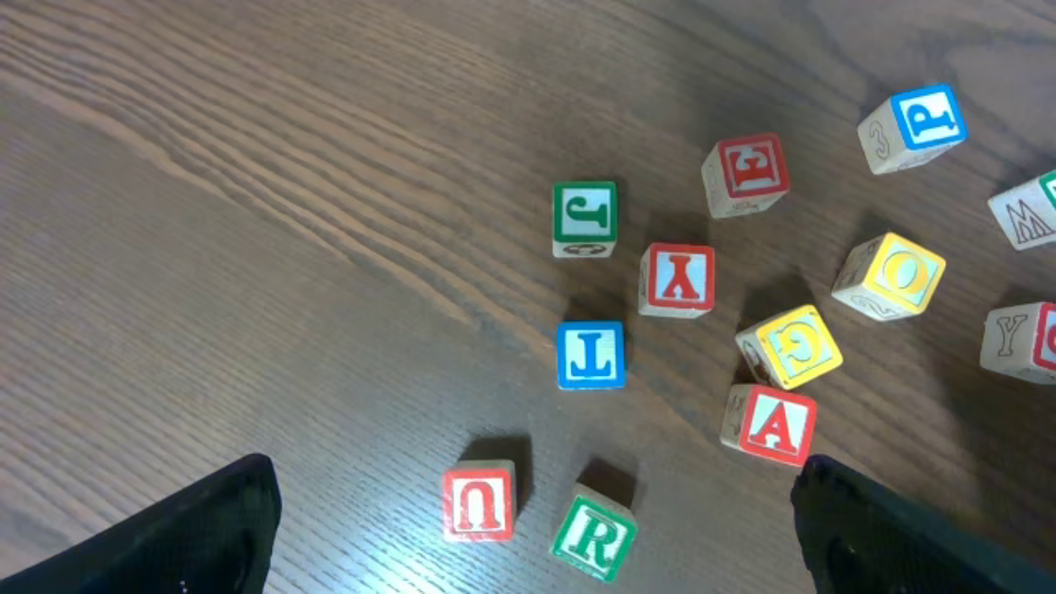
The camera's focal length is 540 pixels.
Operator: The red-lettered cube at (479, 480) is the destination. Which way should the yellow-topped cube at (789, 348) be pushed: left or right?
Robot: left
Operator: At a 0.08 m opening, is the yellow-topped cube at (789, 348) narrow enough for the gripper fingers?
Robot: Yes
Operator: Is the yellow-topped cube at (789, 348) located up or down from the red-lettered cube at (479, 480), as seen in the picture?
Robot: up
